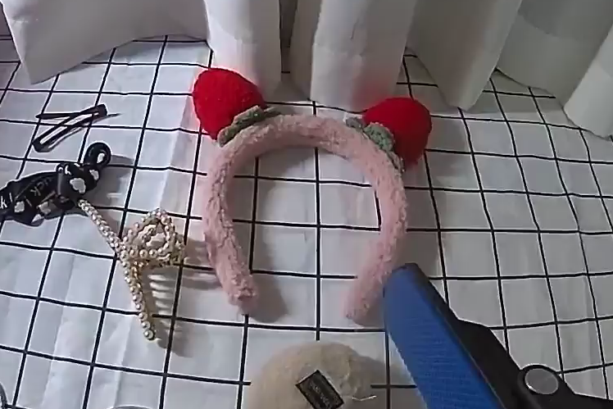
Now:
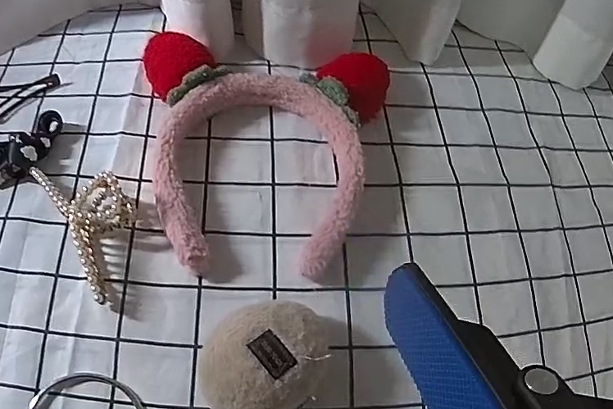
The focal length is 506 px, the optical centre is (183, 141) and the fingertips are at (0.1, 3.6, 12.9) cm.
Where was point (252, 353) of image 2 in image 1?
[301, 393]
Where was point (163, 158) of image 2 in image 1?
[214, 197]
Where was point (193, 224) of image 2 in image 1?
[243, 263]
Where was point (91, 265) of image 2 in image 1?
[141, 300]
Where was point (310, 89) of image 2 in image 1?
[356, 133]
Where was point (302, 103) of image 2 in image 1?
[348, 146]
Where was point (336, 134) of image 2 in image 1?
[381, 179]
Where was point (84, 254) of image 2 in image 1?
[135, 290]
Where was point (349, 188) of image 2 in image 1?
[393, 232]
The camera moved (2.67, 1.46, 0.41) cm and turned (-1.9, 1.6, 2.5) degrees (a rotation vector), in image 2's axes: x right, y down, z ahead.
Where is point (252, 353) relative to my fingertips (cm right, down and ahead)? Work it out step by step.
Same point in image 1: (301, 393)
Lens distortion: too large to triangulate
Depth: about 24.4 cm
Right of the camera: about 3.5 cm
Down from the camera: about 11.0 cm
Offset = (right, down, depth) - fingertips = (3.5, 11.0, 24.4) - (0.1, 3.6, 12.9) = (3.4, 7.4, 11.5) cm
Between the fingers? no
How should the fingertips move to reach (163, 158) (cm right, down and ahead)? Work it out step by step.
Same point in image 1: (214, 197)
Lens distortion: small
Without the rotation = (214, 197) rotated by (1.9, -1.6, -2.5) degrees = (202, 179)
Parallax in x = 202 - 163 = 39 px
Pixels from centre = 202 - 183 = 19 px
Depth = (focal length * move right - pixels from centre * move ahead) / parallax = (506 * 2.67 - 19 * 0.41) / 39 = (1351.02 - 7.79) / 39 = 1343.23 / 39 = 34.4 cm
Right of the camera = (x - centre x) * depth / focal length = (163 - 183) * 34.4 / 506 = -1.4 cm
Down from the camera = (y - centre y) * depth / focal length = (158 - 141) * 34.4 / 506 = 1.2 cm
Offset = (right, down, depth) - fingertips = (-1.4, 1.2, 34.4) - (0.1, 3.6, 12.9) = (-1.5, -2.4, 21.5) cm
Between the fingers? no
